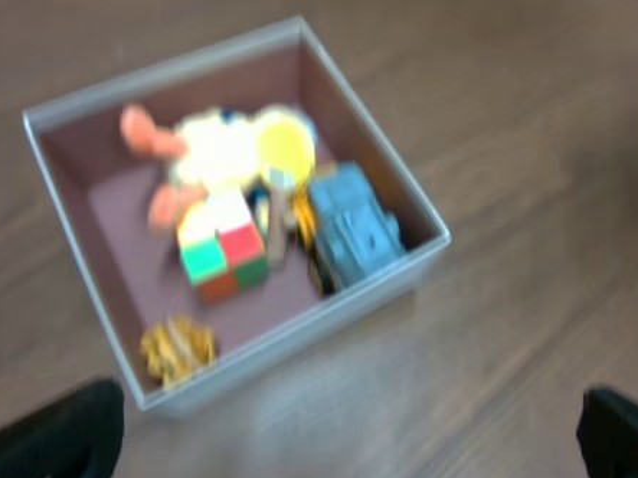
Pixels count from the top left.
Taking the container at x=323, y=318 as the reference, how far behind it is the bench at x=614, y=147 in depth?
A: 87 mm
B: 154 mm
B
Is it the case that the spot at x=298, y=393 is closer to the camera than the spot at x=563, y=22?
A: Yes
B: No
A
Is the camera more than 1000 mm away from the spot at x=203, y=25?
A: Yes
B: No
B
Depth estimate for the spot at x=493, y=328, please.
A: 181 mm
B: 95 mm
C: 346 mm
C
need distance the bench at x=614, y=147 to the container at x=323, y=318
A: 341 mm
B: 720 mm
A
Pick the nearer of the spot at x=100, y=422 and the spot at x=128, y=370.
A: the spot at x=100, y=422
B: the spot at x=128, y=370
A
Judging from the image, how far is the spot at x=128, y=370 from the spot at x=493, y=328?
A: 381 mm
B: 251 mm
B
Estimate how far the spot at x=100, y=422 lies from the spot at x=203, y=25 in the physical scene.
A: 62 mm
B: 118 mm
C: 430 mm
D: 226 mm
C
